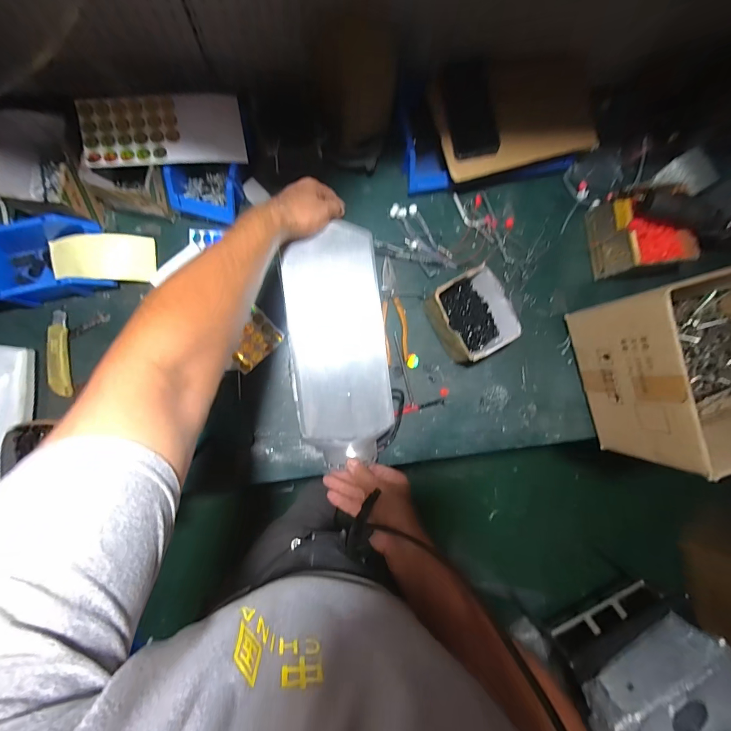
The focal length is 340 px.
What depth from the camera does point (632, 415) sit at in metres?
0.610

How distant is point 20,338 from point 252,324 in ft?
1.409

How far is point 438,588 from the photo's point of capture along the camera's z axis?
1.225ft

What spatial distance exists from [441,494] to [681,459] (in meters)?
0.929

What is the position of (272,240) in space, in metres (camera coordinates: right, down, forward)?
(-0.104, -0.141, 0.387)

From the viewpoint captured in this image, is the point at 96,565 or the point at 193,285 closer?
the point at 96,565

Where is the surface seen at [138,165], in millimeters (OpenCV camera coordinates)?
(-365, -322, 553)

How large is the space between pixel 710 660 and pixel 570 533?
566 millimetres

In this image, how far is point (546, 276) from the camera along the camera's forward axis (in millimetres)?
714

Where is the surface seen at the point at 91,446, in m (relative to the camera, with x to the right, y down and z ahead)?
(-0.152, 0.045, 0.191)

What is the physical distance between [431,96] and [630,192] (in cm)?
40.3

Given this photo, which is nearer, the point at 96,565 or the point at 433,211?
the point at 96,565

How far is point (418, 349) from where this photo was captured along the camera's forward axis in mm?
679

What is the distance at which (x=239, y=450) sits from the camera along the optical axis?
0.618 meters

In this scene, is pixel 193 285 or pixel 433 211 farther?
pixel 433 211

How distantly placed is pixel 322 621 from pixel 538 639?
4.992 ft

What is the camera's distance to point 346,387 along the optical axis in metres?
0.467

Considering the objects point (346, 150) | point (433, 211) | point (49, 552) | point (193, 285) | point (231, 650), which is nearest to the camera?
point (49, 552)

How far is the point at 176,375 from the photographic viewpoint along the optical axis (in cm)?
25.4

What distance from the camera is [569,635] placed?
1.093 meters

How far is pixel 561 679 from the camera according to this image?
4.258 ft

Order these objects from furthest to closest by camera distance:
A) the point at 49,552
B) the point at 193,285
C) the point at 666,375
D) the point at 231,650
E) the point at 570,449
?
the point at 570,449 > the point at 666,375 > the point at 193,285 > the point at 231,650 > the point at 49,552

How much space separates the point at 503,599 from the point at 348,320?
1.408 meters
